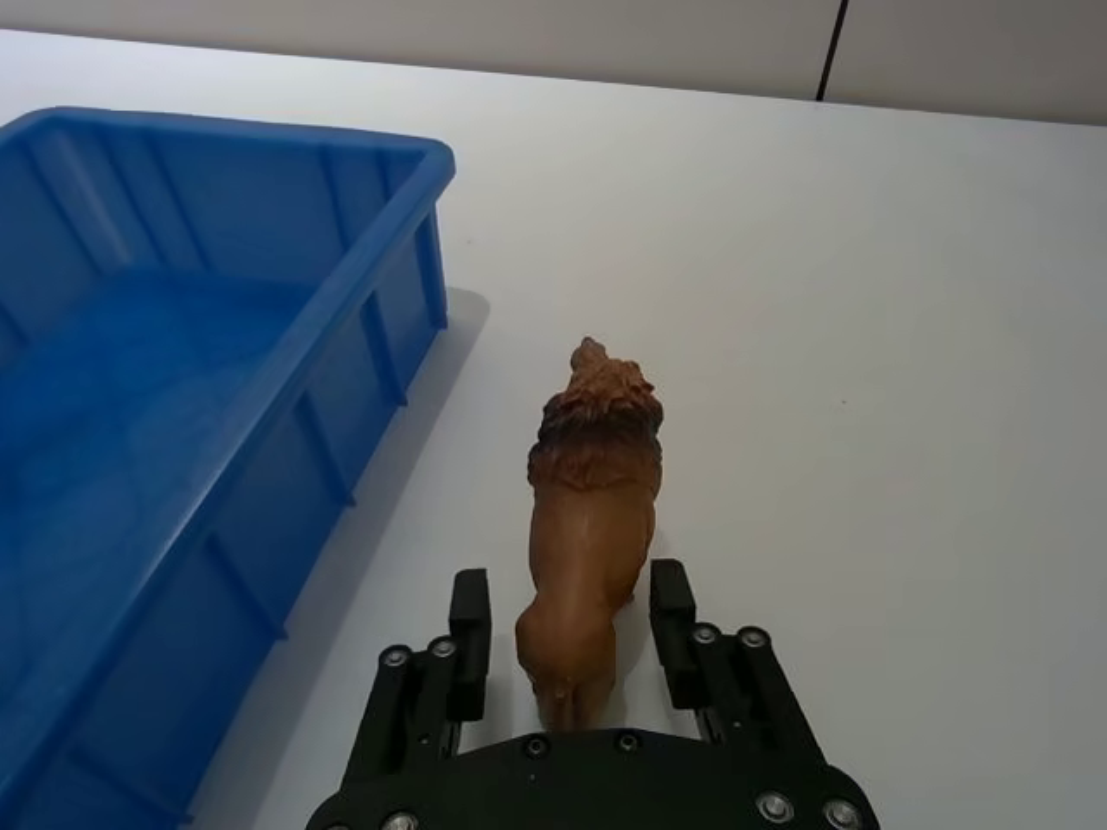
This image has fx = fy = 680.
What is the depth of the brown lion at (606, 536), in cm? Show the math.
Physical size ≈ 2.9 cm
Edges: (530, 531), (650, 540)
Size in the image = √((650 - 530)² + (540 - 531)²) = 120 px
Distance = focal length · physical size / size in the image = 680 · 2.9 / 120 = 16.4 cm
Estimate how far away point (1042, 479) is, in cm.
23.8
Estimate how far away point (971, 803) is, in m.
0.166
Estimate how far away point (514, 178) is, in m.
0.385
